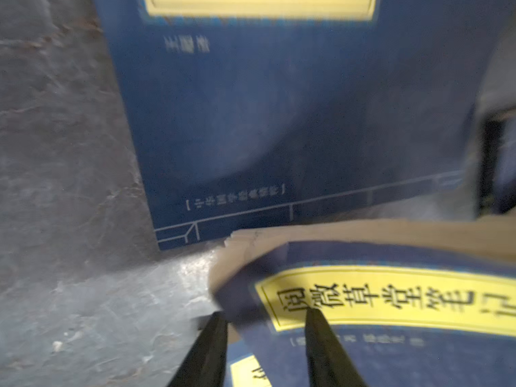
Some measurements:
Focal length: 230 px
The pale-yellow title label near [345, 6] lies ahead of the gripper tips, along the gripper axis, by 56 mm.
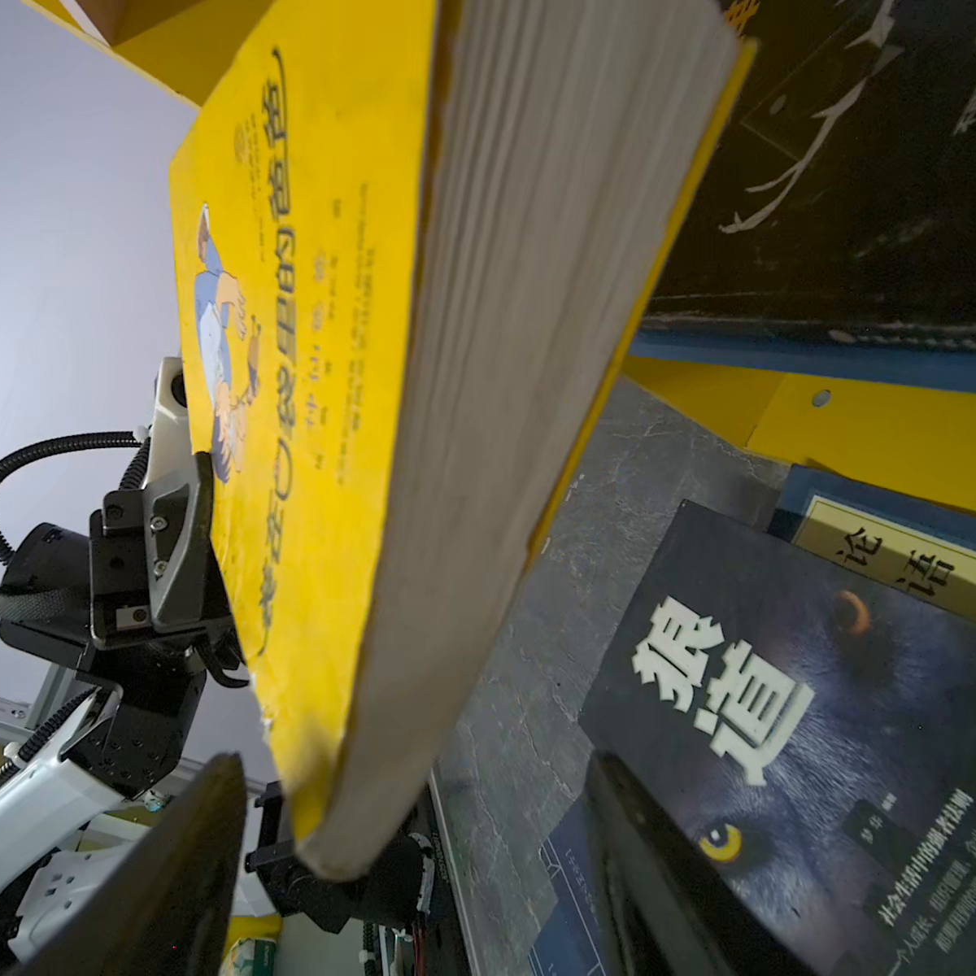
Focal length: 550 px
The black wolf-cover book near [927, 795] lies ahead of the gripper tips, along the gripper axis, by 64 mm.
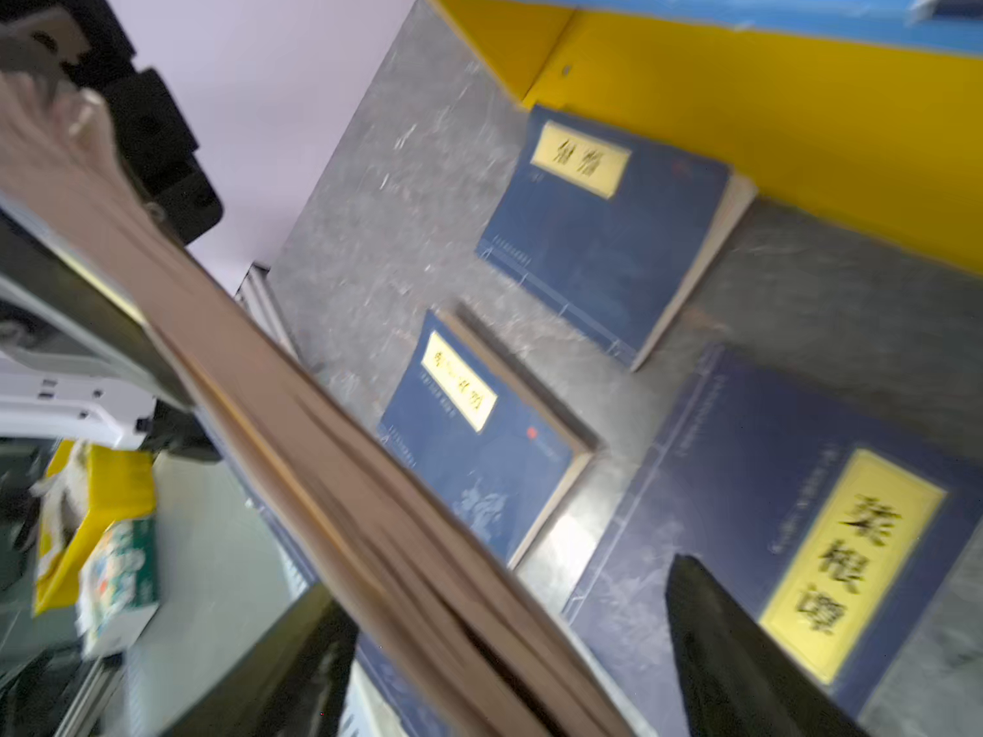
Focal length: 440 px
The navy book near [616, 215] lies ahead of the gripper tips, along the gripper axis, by 251 mm.
